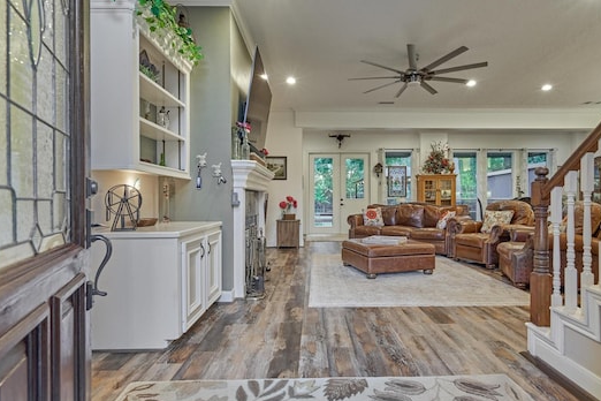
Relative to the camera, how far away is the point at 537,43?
4.19 m

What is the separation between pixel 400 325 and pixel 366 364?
2.38ft

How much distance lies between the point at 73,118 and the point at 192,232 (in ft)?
5.74

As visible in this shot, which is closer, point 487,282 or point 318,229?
point 487,282

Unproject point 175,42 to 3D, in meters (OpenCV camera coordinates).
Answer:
(-1.00, -1.27, 2.90)

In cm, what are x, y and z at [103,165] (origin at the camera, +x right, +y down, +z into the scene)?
(-125, -22, 233)

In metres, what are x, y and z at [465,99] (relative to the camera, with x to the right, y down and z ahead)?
(3.20, -1.95, 6.66)

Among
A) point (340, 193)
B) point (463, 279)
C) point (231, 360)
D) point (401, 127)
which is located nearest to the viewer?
point (231, 360)

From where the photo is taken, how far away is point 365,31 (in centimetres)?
399

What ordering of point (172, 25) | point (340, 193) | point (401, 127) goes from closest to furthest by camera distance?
point (172, 25), point (401, 127), point (340, 193)

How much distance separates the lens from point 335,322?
2.79 metres

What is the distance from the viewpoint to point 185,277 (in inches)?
96.3

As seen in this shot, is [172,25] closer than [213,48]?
Yes

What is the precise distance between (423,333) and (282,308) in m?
1.24

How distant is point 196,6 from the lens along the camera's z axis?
11.3 feet

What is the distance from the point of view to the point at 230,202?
11.1 ft

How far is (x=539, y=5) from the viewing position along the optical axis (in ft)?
11.0

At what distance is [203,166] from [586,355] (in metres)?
3.06

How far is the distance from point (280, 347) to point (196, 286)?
0.80 m

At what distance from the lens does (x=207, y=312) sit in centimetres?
306

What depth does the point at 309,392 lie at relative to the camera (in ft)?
5.83

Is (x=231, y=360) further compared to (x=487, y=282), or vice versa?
(x=487, y=282)

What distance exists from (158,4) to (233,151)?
1.36 m
